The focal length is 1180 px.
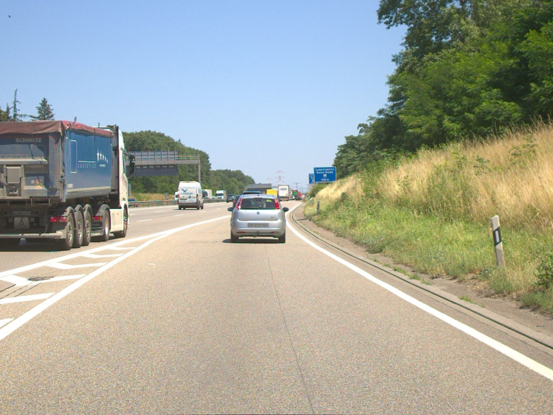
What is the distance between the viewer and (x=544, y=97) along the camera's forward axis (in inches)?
1716

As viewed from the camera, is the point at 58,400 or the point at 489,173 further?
the point at 489,173

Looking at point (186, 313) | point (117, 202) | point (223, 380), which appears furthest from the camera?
point (117, 202)

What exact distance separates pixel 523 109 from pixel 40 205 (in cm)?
2098

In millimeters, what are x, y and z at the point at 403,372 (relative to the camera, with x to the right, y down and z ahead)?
(1039, 1346, 9725)

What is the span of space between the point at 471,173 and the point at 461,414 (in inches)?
896

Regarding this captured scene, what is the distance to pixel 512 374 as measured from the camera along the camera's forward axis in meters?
9.62

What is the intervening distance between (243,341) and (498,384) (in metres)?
3.19

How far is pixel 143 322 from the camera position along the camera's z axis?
42.9 ft

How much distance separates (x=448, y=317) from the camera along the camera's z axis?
13752 mm

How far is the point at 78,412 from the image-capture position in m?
7.90

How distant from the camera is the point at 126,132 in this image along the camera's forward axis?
39.0 meters

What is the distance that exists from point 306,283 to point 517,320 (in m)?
5.30

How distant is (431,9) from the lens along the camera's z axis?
64.0m

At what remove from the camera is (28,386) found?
8.86m

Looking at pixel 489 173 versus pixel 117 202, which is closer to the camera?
pixel 489 173

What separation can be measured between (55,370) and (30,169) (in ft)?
64.6

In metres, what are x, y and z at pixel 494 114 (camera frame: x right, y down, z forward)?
(8.72, -3.70, 47.45)

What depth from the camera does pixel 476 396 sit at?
8622 millimetres

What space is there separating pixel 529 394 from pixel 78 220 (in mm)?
23376

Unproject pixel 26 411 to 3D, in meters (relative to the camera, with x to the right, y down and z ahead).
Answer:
(-1.70, 1.38, 8.02)

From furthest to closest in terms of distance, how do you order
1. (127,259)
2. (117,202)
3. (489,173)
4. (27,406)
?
1. (117,202)
2. (489,173)
3. (127,259)
4. (27,406)

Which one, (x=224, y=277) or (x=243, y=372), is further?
(x=224, y=277)
